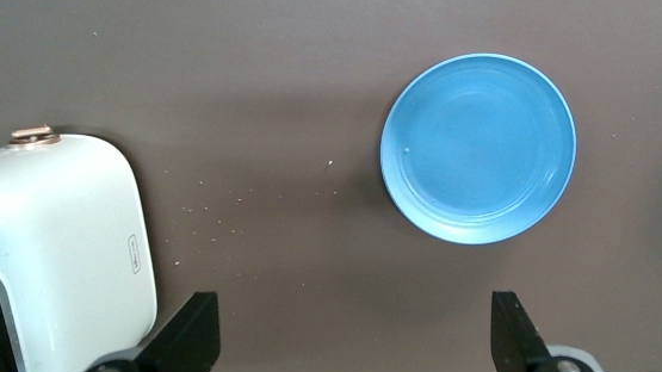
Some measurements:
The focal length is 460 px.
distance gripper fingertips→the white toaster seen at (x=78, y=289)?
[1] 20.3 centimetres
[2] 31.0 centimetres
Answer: 2
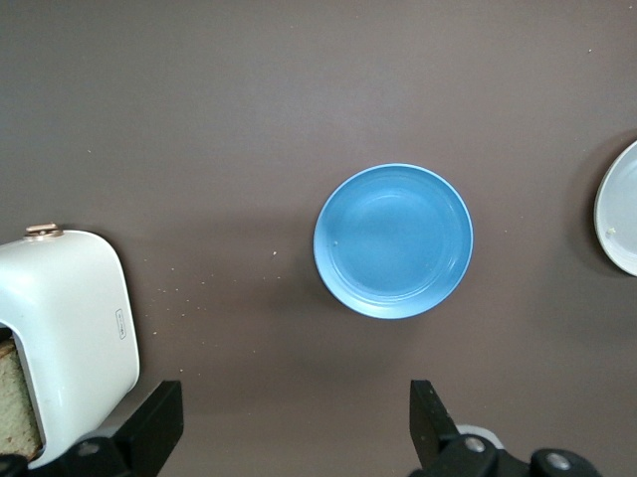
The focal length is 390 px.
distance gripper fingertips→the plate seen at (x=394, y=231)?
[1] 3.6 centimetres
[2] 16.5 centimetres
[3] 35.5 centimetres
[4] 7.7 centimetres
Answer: 3
